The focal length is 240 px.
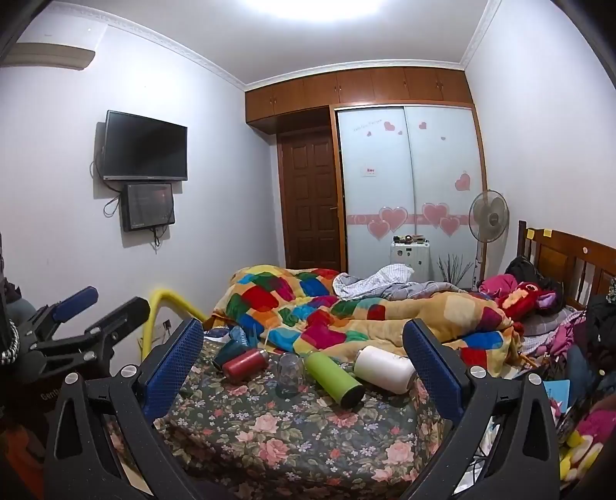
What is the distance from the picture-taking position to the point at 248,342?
0.906m

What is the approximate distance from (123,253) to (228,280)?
118.0 centimetres

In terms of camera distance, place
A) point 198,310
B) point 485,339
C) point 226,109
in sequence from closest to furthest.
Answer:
point 485,339 < point 198,310 < point 226,109

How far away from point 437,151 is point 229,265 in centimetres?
236.4

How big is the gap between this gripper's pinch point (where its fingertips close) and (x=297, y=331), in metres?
0.876

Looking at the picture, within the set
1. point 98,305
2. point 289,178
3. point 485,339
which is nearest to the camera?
point 485,339

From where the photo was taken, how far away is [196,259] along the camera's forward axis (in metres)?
1.835

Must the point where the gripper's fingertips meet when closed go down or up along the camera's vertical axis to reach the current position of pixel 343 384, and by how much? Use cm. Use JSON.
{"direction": "down", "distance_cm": 23.3}

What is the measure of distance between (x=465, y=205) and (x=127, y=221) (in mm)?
2780

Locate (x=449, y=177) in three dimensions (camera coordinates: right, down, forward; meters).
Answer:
(1.456, -0.752, 1.913)

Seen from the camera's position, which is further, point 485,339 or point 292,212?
point 292,212

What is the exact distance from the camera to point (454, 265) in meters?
2.033

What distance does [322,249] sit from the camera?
3.171 metres

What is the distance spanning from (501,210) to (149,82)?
9.435 ft

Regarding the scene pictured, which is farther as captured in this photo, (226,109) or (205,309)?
(226,109)

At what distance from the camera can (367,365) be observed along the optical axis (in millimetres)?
474

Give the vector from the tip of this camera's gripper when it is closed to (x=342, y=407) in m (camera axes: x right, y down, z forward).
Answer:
(0.085, 0.281, 0.286)

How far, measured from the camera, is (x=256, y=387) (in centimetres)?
52.0

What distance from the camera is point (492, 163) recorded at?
1548mm

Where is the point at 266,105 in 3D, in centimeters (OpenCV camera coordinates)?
(-38.9, -172.3, 235.4)

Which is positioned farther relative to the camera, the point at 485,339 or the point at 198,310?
the point at 198,310

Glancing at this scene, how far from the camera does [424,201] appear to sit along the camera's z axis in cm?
206.0

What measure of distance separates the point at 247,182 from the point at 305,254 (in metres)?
1.271

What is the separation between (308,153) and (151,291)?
2.529 meters

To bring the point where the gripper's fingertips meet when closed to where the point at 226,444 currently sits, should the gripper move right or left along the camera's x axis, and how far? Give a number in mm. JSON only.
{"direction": "left", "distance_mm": 150}

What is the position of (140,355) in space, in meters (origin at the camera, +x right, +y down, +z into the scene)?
(-1.068, 0.673, 1.219)

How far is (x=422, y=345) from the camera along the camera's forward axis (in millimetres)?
95
